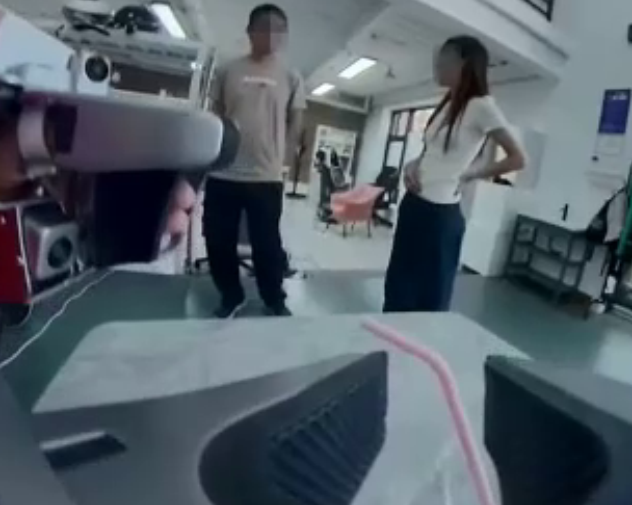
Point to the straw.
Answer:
[466,443]

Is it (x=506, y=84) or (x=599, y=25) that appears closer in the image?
(x=599, y=25)

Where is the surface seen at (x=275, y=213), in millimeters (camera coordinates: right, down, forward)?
(-222, -210, 1766)

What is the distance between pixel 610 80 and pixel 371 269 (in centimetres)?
310.3

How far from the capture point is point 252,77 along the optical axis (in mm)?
1499

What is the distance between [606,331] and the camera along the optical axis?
181.4 cm

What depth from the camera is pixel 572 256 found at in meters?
2.242

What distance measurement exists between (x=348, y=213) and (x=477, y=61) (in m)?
4.012

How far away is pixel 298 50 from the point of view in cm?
437.1

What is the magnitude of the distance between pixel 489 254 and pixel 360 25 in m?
2.857

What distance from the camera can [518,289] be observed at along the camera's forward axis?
2.641 m

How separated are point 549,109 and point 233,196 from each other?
10.248ft

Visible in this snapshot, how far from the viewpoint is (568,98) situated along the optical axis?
218.0cm

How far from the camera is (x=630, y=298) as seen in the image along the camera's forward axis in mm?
2011

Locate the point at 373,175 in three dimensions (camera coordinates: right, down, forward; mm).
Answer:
(1156, -1618, 6469)

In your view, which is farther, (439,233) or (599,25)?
(599,25)

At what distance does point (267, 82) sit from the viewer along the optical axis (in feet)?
4.924

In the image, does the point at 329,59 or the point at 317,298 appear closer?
the point at 317,298
